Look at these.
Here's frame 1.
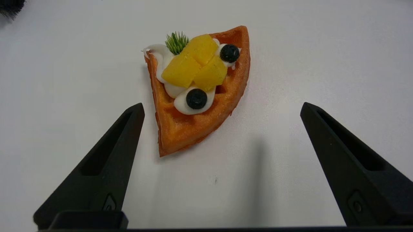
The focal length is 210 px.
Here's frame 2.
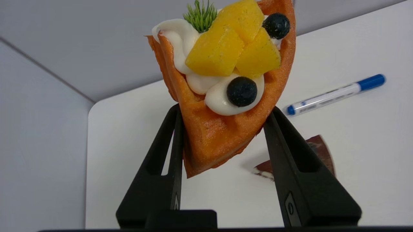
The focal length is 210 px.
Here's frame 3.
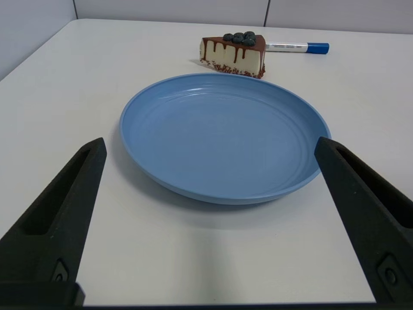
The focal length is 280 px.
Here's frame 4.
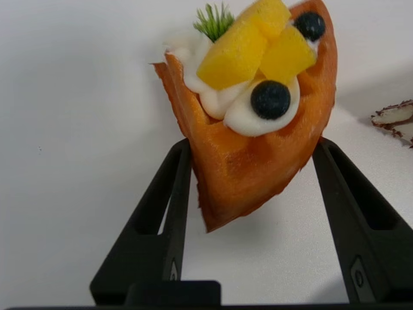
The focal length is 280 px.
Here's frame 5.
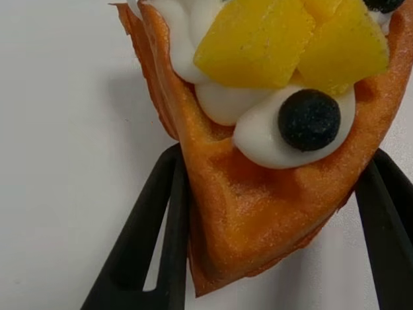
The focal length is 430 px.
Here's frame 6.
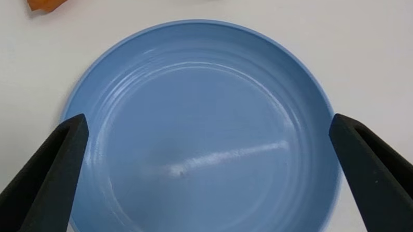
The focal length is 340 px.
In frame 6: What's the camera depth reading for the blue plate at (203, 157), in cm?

25.4cm.

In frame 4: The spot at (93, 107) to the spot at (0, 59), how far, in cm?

It comes to 6.3cm.

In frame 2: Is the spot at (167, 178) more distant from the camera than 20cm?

No

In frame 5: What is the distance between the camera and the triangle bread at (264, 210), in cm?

Approximately 11.0cm.

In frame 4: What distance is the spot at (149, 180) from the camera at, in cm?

The spot at (149, 180) sits about 16.3cm away.

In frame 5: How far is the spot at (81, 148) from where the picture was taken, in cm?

The camera is 16.1cm from the spot at (81, 148).

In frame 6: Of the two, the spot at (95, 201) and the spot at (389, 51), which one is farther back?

The spot at (389, 51) is further.

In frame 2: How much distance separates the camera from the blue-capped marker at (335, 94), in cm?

Maybe 31.0cm.

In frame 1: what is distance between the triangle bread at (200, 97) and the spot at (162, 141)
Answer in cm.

Around 4.0cm, point to point.

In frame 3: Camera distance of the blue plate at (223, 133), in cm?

About 29.1cm.

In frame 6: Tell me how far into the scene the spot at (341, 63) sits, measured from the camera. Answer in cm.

Maybe 29.1cm.

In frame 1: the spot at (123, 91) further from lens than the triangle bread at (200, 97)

Yes

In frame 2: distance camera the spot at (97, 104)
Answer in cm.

Around 40.8cm.

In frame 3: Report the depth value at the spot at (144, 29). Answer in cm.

It's about 54.5cm away.

